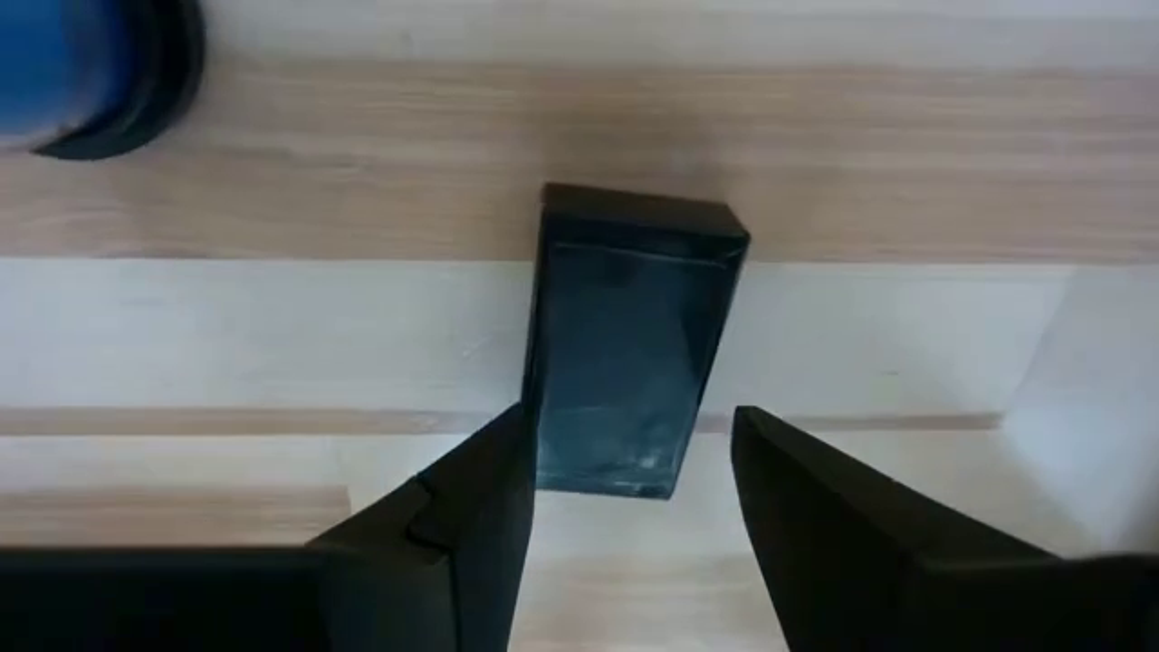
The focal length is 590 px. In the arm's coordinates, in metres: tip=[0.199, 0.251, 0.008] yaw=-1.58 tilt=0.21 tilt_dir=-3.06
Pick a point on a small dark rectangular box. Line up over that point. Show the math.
Small dark rectangular box: pixel (632, 335)
Spot straight below the gripper: (635, 417)
Error right in the image ~ -0.001 m
Error up in the image ~ 0.018 m
Image right, in the arm's axes = (cos(yaw), sin(yaw)) = (cos(-1.58), sin(-1.58)) = (-0.009, -1.000)
Image up, in the arm's axes = (-sin(yaw), cos(yaw)) = (1.000, -0.009)
Move = error right * image right + error up * image up = -0.001 * (-0.009, -1.000) + 0.018 * (1.000, -0.009) = (0.018, 0.001) m
New position = tip + move = (0.199, 0.251) + (0.018, 0.001) = (0.217, 0.252) m
Distance to move = sqrt(0.018**2 + 0.001**2) = 0.018 m
Lined up already (within 0.02 m)? 0.018 < 0.02, so yes
